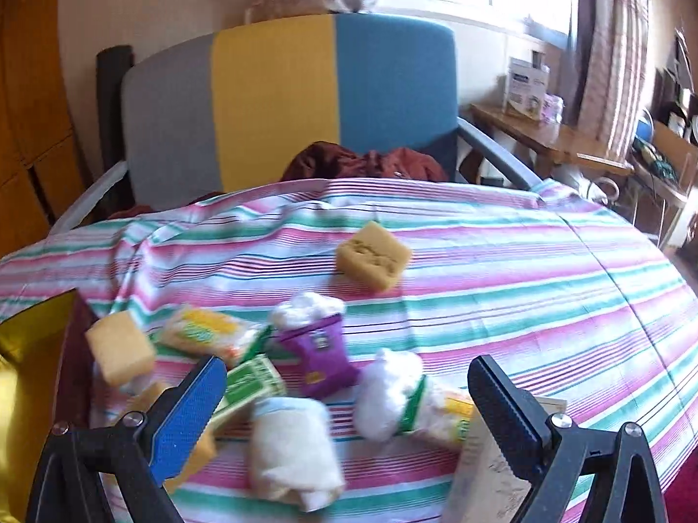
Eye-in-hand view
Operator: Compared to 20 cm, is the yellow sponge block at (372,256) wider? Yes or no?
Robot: No.
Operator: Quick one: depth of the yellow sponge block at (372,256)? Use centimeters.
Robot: 31.0 cm.
